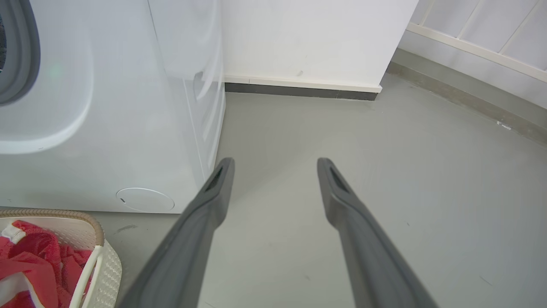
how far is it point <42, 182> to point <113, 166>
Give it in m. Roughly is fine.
0.17 metres
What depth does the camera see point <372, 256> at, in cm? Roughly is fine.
6 centimetres
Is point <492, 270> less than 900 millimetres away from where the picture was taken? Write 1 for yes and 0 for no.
1
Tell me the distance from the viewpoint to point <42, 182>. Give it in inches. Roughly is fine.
15 inches
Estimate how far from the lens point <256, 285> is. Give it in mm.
434 millimetres
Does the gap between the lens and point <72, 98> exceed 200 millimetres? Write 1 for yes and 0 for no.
1
